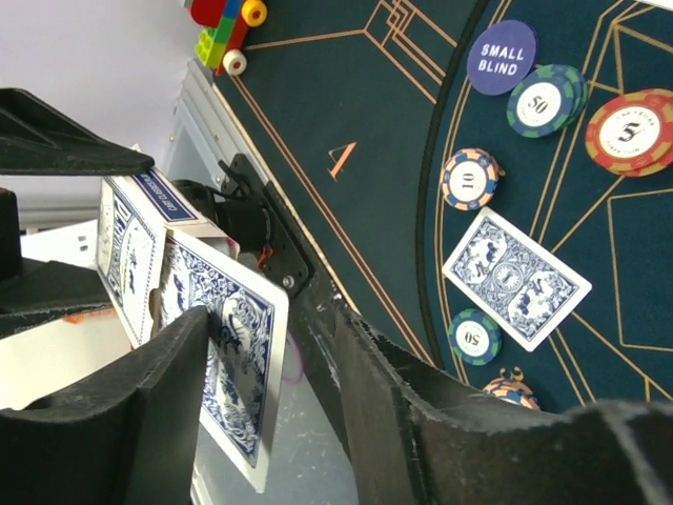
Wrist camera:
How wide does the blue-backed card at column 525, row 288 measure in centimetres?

6.2

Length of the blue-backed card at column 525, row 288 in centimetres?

8.7

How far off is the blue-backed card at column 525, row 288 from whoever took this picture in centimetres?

31.3

